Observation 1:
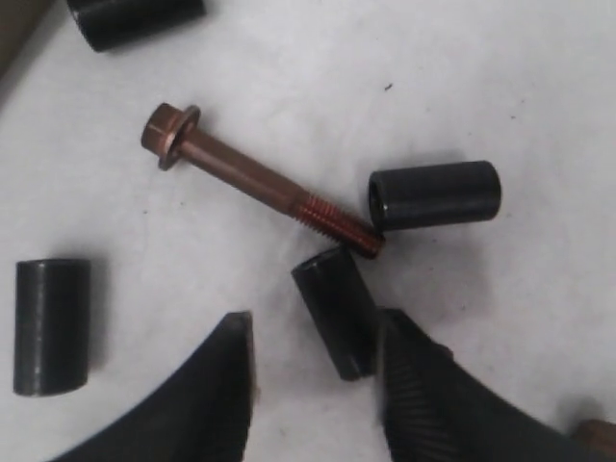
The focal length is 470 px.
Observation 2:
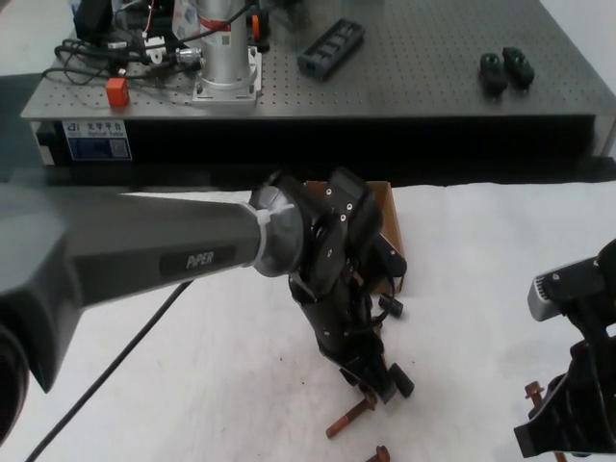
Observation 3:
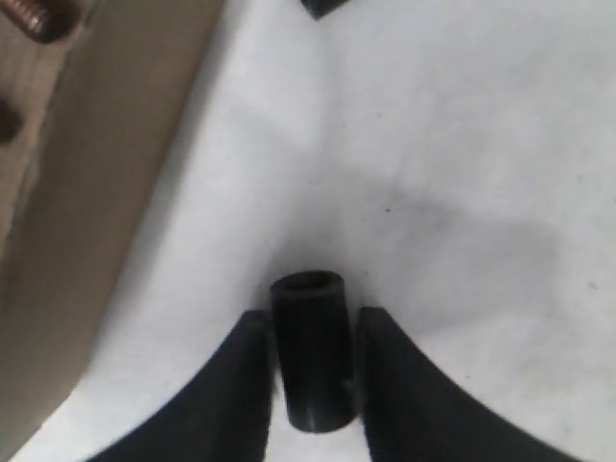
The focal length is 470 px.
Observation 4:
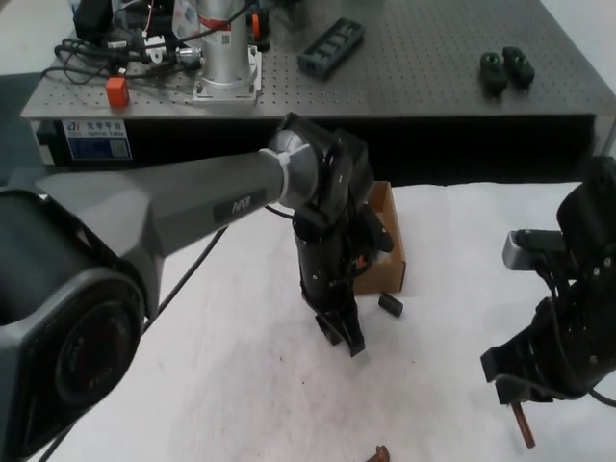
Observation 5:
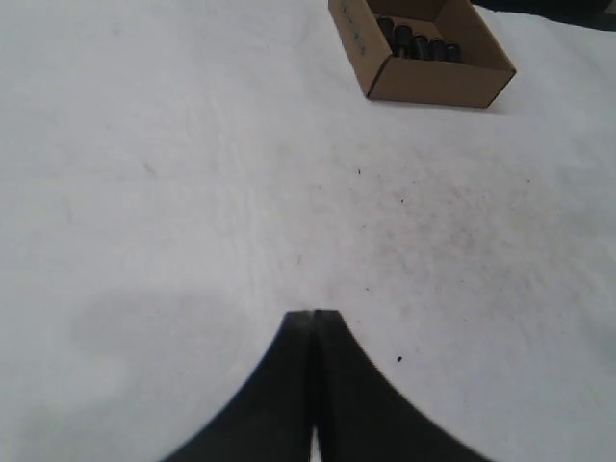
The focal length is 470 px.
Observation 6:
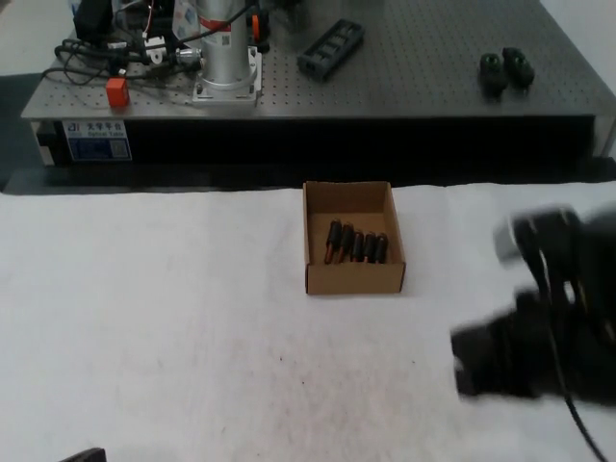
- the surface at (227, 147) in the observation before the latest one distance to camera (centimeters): 35.5
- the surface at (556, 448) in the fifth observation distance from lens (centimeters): 29.6
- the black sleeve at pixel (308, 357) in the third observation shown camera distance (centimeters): 10.7
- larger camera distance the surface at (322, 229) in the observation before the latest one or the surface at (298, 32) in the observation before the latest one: surface at (298, 32) in the observation before the latest one
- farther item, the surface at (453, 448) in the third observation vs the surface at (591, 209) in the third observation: surface at (591, 209) in the third observation
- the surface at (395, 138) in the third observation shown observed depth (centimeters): 11.8
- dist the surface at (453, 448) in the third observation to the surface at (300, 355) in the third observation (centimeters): 5.0
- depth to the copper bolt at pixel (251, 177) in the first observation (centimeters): 13.0
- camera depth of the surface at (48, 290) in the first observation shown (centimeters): 12.3
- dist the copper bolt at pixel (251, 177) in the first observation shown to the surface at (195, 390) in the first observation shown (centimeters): 6.3
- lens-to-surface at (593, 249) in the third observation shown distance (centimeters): 12.2
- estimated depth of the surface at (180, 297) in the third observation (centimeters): 12.7
